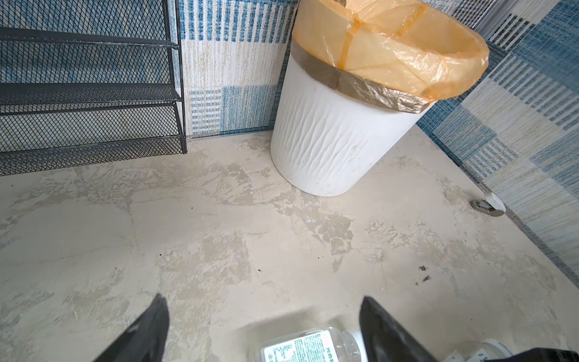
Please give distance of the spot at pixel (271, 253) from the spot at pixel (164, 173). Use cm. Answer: 24.8
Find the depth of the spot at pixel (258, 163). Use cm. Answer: 49.9
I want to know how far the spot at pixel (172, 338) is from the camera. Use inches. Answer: 11.2
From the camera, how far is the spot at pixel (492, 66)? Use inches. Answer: 26.5
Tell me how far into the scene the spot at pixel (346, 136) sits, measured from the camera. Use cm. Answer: 36.2
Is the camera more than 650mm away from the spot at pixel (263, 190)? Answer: No
